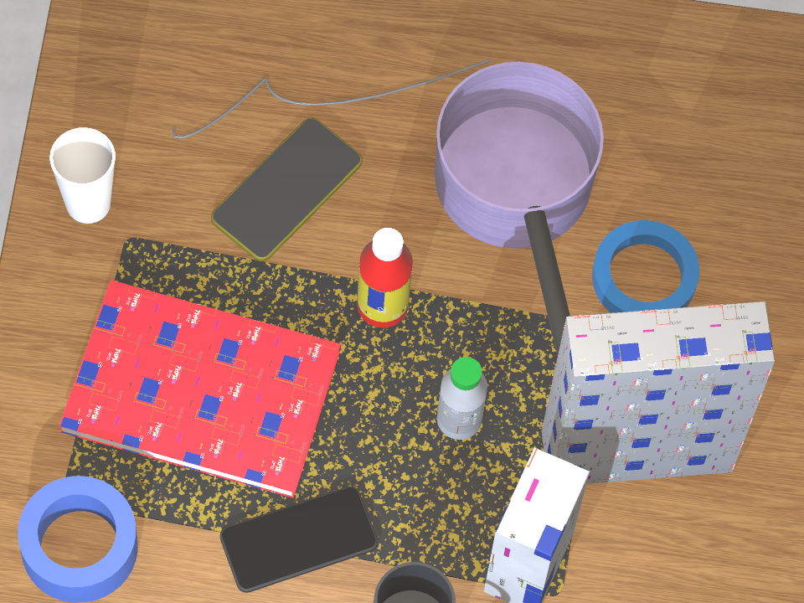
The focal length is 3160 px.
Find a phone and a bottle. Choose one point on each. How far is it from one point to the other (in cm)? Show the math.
Phone: at (298, 538), depth ≈ 311.5 cm
Bottle: at (461, 399), depth ≈ 308.4 cm
Offset across the image ≈ 21.2 cm
Depth offset = 311.5 − 308.4 = 3.1 cm
Straight-line distance = √(offset across the image² + depth offset²) = √(21.2² + 3.1²) = 21.4 cm
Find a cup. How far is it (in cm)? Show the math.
Location: (84, 172)
Edges: (54, 175), (113, 175)
Apparent size = 113 − 54 = 59 px
True size ≈ 5.8 cm
Distance = focal length × true size / apparent size = 3160 × 5.8 / 59 = 310.6 cm
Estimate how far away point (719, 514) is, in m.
3.15
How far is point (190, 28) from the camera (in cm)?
334.9
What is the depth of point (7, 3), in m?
4.15
